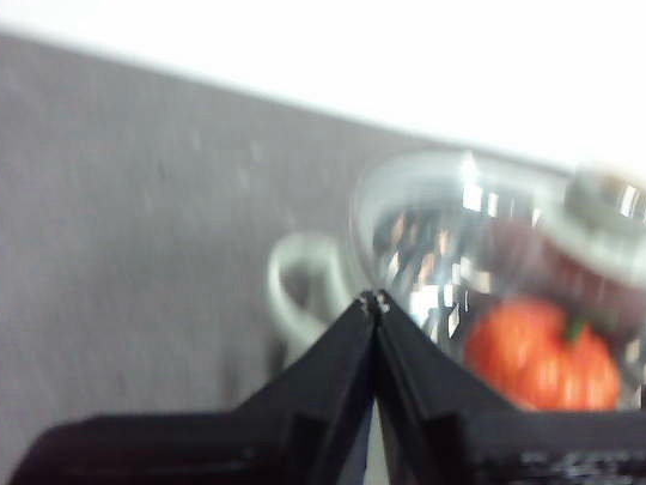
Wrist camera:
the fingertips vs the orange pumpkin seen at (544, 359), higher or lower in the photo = higher
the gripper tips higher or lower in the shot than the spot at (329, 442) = higher
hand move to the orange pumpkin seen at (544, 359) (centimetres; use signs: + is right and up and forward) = +8.7, -10.2, +11.5
